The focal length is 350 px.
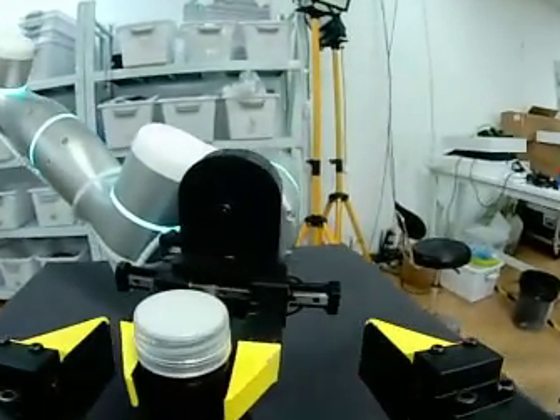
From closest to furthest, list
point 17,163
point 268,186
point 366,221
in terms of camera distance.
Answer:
point 268,186
point 17,163
point 366,221

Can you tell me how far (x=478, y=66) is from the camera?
242.6cm

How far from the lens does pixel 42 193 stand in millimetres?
1564

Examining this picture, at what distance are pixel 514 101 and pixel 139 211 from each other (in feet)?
10.96

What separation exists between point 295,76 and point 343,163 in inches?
22.32

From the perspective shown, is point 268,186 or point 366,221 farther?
point 366,221

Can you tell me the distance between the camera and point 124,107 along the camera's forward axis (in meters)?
1.53

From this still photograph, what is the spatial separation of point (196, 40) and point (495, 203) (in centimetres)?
250.0

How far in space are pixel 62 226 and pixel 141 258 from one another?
5.256 ft

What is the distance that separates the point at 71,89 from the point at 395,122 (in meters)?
2.15

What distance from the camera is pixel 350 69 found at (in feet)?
7.34

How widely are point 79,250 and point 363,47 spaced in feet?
7.28

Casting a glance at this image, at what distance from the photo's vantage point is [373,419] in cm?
29.0

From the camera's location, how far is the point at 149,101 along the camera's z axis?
1560 millimetres

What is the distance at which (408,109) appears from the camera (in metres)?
2.38

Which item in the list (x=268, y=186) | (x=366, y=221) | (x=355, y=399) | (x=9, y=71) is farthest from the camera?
(x=366, y=221)

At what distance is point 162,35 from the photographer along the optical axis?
4.981 feet

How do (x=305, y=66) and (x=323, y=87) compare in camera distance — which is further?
(x=323, y=87)

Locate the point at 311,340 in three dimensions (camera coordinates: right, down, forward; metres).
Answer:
(0.044, 0.168, 0.435)

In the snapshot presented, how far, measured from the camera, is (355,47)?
7.247 feet

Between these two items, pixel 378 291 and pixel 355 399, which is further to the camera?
pixel 378 291

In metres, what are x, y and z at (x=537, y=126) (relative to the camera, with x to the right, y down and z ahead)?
(2.172, -0.673, 2.302)

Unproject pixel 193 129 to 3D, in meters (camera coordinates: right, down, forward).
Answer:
(-0.421, -0.395, 1.658)
